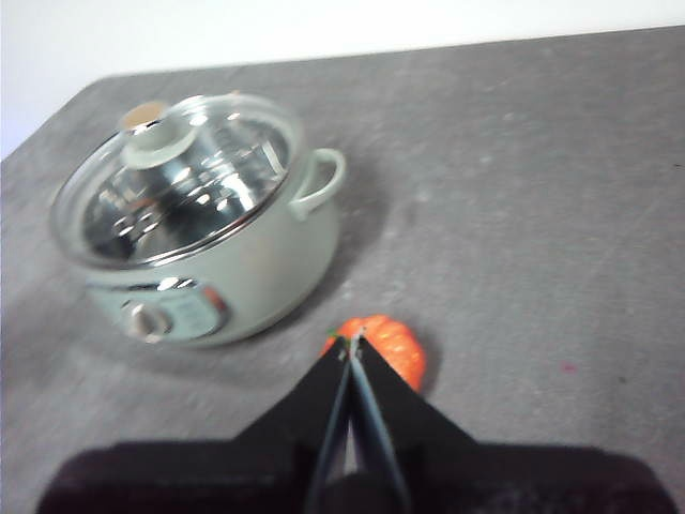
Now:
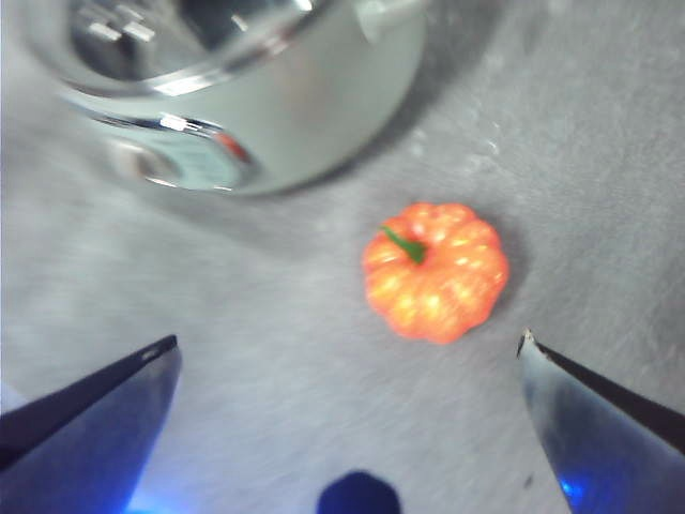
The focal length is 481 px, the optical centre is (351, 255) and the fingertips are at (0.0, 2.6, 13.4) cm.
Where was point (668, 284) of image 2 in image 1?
[535, 351]
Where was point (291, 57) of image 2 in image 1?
[246, 235]
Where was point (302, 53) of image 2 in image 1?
[253, 232]
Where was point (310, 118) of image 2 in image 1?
[267, 272]
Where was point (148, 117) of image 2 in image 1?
[150, 281]
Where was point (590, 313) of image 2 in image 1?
[489, 381]
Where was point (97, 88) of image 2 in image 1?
[113, 264]
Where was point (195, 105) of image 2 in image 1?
[186, 268]
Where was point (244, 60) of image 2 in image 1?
[214, 238]
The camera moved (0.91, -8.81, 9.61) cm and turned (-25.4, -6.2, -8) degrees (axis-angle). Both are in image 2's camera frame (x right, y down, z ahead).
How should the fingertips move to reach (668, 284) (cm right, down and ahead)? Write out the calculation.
In image 1: (535, 351)
Lens distortion: small
With the camera's turn undone = (535, 351) rotated by (25.4, 6.2, 8) degrees = (597, 164)
Disparity in y = 164 − 284 = -120 px
Pixels from centre = 164 − 255 = -91 px
Depth = (focal length × move down − pixels from centre × move ahead) / disparity = (481 × (-8.81) − (-91) × 9.61) / (-120) = (-4237.61 − (-874.51)) / (-120) = -3363.1 / (-120) = 28.0 cm
Right of the camera ≈ 18.3 cm
Down from the camera ≈ 1.7 cm
Offset = (right, down, depth) − fingertips = (18.3, 1.7, 28.0) − (0.0, 2.6, 13.4) = (18.3, -0.9, 14.6) cm
If I closed now, would that point be between the fingertips? no
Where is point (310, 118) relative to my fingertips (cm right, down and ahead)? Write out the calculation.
In image 1: (267, 272)
Lens distortion: small
With the camera's turn undone = (267, 272) rotated by (25.4, 6.2, 8) degrees = (330, 39)
Disparity in y = 39 − 118 = -79 px
Pixels from centre = 39 − 255 = -216 px
Depth = (focal length × move down − pixels from centre × move ahead) / disparity = (481 × (-8.81) − (-216) × 9.61) / (-79) = (-4237.61 − (-2075.76)) / (-79) = -2161.85 / (-79) = 27.4 cm
Right of the camera = (x − centre x) × depth / focal length = (310 − 351) × 27.4 / 481 = -2.3 cm
Down from the camera = (y − centre y) × depth / focal length = (118 − 255) × 27.4 / 481 = -7.8 cm
Offset = (right, down, depth) − fingertips = (-2.3, -7.8, 27.4) − (0.0, 2.6, 13.4) = (-2.3, -10.4, 14.0) cm
If I closed now, would that point be between the fingertips? no
